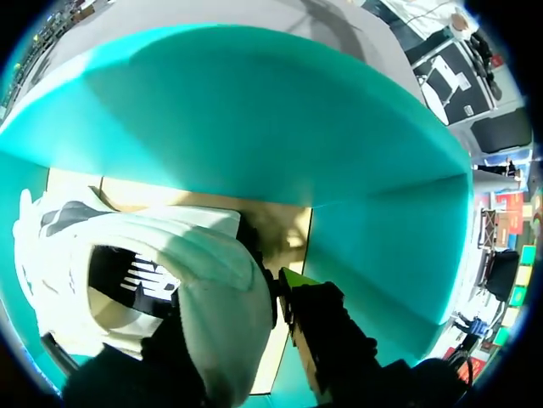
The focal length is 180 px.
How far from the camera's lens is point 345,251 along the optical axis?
103 millimetres

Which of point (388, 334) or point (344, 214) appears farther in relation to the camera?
point (344, 214)

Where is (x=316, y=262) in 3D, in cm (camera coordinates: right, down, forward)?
(4.2, 4.8, 13.6)

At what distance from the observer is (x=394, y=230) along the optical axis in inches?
2.64

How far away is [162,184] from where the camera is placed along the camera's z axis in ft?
0.44

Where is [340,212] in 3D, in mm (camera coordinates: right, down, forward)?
(53, 6, 118)

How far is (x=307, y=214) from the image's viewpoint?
0.526 feet

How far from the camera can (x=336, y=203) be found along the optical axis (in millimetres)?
124

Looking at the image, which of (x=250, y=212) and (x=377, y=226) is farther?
(x=250, y=212)

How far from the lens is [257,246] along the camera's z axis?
0.499ft

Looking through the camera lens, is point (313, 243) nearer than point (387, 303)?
No

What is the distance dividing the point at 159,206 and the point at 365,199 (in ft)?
0.52

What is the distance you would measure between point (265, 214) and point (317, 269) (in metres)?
0.06

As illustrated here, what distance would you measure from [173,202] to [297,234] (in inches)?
4.43

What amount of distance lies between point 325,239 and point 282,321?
10.0 centimetres

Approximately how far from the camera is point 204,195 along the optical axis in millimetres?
145

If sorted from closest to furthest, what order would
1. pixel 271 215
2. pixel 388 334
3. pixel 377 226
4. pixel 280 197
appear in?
pixel 388 334 < pixel 377 226 < pixel 280 197 < pixel 271 215

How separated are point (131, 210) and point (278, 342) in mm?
200

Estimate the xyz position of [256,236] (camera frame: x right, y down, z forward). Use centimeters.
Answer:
(-0.7, 2.9, 15.1)

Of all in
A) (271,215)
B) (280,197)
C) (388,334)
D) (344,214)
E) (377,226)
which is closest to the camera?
(388,334)

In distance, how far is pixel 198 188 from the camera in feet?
0.43

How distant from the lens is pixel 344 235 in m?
0.11

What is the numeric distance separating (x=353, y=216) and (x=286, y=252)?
0.07m
